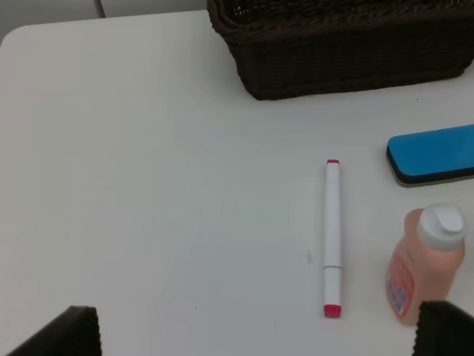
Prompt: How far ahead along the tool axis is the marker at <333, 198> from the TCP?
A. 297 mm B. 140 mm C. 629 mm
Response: A

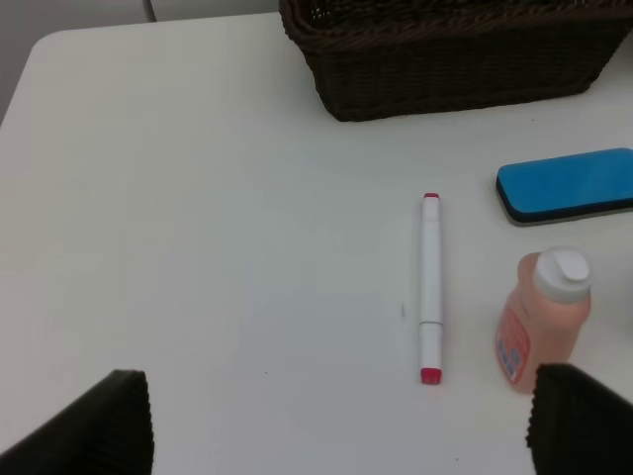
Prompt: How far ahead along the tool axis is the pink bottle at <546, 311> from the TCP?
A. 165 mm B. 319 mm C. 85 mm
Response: A

